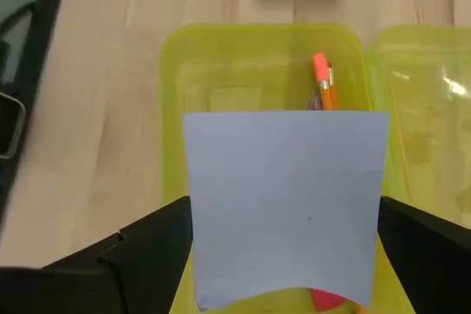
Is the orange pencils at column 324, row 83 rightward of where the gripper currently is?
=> Yes
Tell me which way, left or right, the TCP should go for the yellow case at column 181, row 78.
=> It's left for the yellow case at column 181, row 78.
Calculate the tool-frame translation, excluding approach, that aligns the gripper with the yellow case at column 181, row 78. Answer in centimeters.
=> It's 7.6cm to the left and 3.6cm up.
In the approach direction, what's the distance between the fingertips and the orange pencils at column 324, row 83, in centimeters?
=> The orange pencils at column 324, row 83: 13.1cm.
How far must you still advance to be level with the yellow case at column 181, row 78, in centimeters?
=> It's 13.9cm.
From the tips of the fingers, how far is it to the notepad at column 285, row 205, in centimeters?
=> It's 0.4cm.
